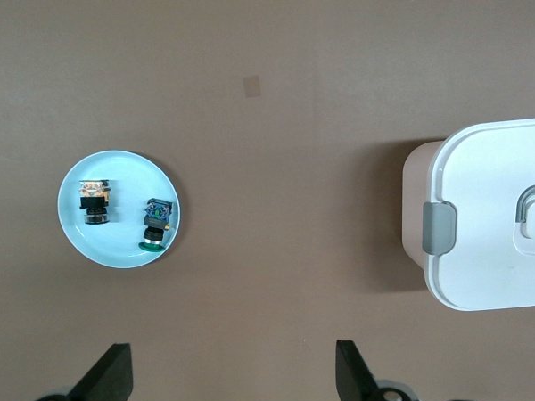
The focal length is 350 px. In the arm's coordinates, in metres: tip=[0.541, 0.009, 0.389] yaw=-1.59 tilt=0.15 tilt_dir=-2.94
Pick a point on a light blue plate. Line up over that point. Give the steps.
Light blue plate: pixel (136, 180)
Where the gripper would land: (242, 199)
Gap right in the image ≈ -0.165 m
Gap up in the image ≈ 0.035 m
Image right, in the arm's axes = (cos(yaw), sin(yaw)) = (cos(-1.59), sin(-1.59)) = (-0.019, -1.000)
Image up, in the arm's axes = (-sin(yaw), cos(yaw)) = (1.000, -0.019)
Move = gap right × image right + gap up × image up = -0.165 × (-0.019, -1.000) + 0.035 × (1.000, -0.019) = (0.038, 0.164) m
New position = tip + move = (0.541, 0.009) + (0.038, 0.164) = (0.579, 0.173) m
Distance to move = √(0.038² + 0.164²) = 0.168 m
Already lined up (within 0.02 m)? 0.168 ≥ 0.02, so no
